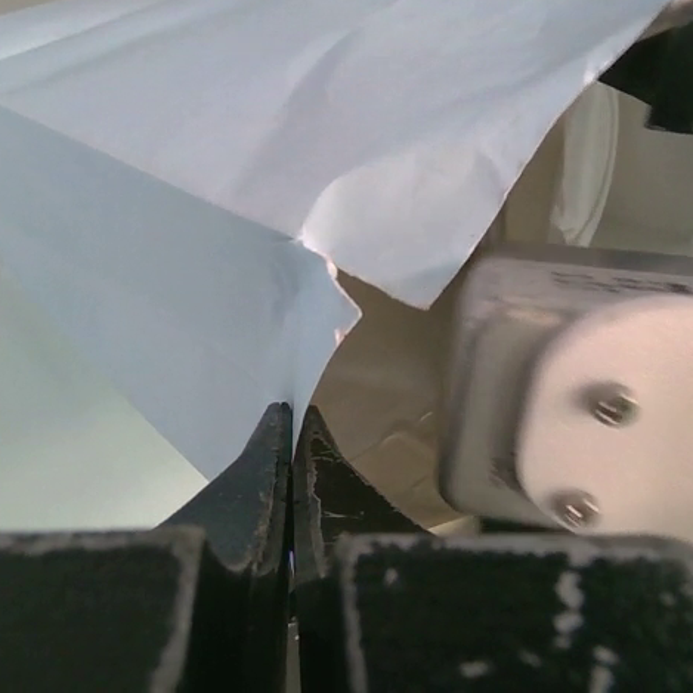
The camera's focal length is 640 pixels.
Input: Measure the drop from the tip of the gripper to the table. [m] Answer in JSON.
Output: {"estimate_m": 0.21}
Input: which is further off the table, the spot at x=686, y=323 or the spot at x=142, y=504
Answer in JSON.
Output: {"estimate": "spot at x=686, y=323"}
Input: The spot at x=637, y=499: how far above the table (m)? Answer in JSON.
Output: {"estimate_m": 0.28}
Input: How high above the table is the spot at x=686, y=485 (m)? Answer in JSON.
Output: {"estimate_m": 0.28}
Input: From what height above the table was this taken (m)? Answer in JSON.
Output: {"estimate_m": 0.35}
